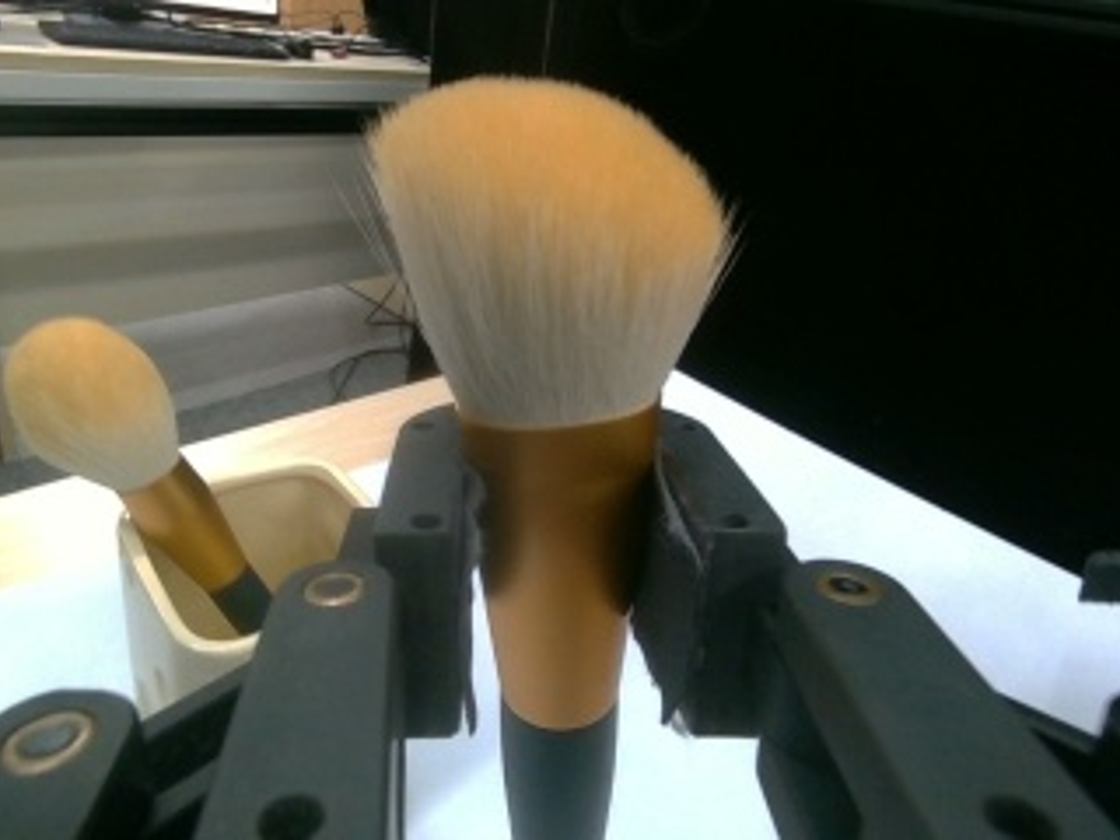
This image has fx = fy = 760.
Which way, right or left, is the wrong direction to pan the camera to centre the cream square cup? right
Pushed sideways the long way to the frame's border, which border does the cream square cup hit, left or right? right
